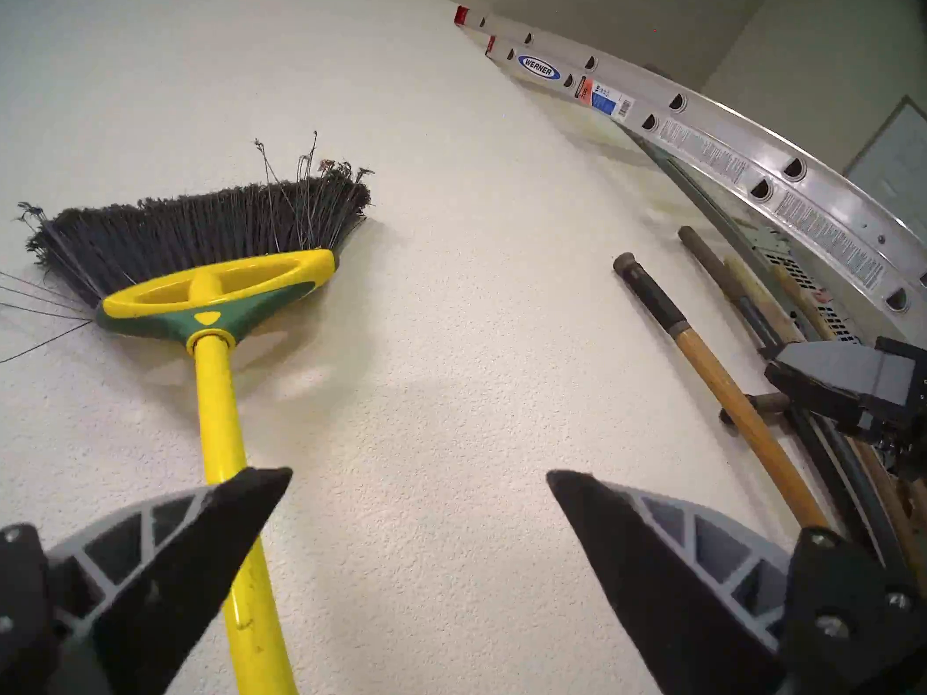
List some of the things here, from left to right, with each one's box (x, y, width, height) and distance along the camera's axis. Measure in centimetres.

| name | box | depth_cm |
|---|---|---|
| wooden tool handle | [614, 253, 215, 274] | 49.6 |
| wooden tool handle | [724, 256, 80, 86] | 74.2 |
| wooden tool handle | [772, 265, 64, 75] | 78.5 |

